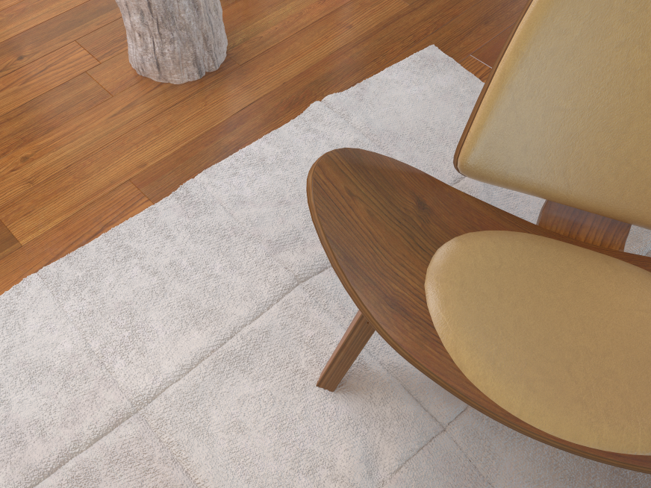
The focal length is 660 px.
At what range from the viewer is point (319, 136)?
70.0 inches

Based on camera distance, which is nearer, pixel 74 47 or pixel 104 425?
pixel 104 425

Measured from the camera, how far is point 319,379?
4.44 feet

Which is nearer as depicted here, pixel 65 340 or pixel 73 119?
pixel 65 340

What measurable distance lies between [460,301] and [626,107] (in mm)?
488

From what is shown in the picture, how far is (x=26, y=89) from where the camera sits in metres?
1.85

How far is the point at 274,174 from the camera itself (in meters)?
1.70

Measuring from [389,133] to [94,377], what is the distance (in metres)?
0.96

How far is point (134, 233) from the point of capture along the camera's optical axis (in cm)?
158

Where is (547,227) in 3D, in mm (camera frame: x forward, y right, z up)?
(1333, 442, 32)

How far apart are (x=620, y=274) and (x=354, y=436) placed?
0.58 metres

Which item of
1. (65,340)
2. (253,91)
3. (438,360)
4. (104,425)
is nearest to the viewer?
(438,360)

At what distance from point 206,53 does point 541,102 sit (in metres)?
1.03

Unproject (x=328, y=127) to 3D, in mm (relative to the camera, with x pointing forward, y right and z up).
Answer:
(1791, 9, 317)

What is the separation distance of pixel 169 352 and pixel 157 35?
2.90ft

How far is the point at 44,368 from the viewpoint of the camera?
1.37 meters

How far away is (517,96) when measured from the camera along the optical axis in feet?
3.93

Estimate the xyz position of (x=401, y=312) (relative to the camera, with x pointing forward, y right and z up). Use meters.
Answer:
(1.01, 0.11, -0.10)

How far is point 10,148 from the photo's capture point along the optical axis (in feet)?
5.66

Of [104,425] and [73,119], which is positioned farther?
[73,119]

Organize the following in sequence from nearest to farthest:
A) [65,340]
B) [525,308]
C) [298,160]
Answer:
[525,308], [65,340], [298,160]

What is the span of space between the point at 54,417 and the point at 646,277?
116 centimetres

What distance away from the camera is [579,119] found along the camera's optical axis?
4.01 feet
